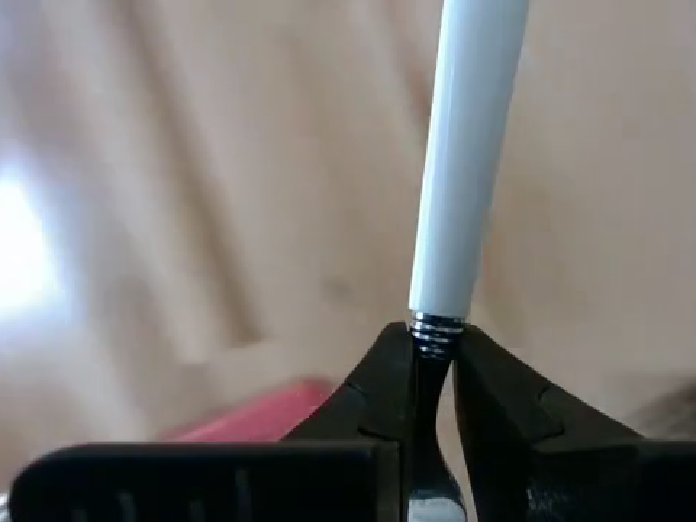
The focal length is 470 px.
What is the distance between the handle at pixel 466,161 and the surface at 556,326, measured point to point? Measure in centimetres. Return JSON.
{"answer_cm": 9.6}
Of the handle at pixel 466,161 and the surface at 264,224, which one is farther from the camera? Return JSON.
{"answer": "surface at 264,224"}
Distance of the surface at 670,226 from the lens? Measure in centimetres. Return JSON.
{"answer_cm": 14.7}
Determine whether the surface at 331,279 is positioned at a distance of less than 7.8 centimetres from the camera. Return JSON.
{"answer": false}
